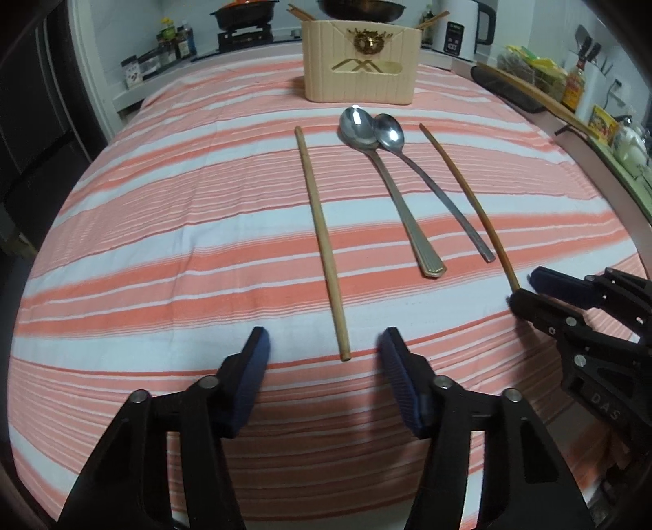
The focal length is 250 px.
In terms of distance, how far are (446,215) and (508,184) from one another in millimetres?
116

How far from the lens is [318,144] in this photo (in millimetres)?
225

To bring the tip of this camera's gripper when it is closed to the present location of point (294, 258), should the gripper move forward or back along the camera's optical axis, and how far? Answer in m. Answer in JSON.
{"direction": "forward", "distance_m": 0.021}

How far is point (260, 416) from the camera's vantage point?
0.334 ft

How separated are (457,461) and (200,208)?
213mm

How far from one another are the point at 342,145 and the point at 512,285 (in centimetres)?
19.3

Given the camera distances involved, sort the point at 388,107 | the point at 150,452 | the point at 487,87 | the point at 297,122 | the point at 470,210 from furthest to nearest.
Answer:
the point at 487,87, the point at 388,107, the point at 297,122, the point at 470,210, the point at 150,452

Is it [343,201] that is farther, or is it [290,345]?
[343,201]

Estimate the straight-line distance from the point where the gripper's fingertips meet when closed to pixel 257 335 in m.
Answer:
0.04

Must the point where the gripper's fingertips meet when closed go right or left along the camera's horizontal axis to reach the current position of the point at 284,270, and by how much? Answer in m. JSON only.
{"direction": "left", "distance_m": 0.023}

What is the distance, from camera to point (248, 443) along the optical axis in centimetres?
9.4

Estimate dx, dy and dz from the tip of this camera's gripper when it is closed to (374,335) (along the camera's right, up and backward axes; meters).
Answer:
(0.026, 0.001, 0.007)

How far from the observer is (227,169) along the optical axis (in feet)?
0.68

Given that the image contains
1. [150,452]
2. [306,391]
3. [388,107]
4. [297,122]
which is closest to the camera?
[150,452]

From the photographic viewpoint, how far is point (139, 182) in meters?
0.21

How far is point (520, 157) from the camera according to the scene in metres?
0.24

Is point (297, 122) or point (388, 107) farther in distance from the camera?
point (388, 107)

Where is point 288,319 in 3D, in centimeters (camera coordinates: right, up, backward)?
(-1.9, -2.7, -13.0)

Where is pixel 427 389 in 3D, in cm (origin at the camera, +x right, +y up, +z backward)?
(3.5, -4.0, -7.2)

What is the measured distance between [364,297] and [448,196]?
0.12m

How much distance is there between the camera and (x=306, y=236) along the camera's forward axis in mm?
160

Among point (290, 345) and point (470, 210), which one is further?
point (470, 210)

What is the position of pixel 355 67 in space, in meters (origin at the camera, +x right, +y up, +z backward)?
(0.042, 0.265, -0.249)

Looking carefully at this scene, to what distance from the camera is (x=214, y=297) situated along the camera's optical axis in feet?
0.45

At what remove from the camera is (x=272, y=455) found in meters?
0.09

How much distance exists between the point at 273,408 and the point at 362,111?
0.879 feet

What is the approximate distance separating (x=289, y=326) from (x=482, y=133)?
1.144ft
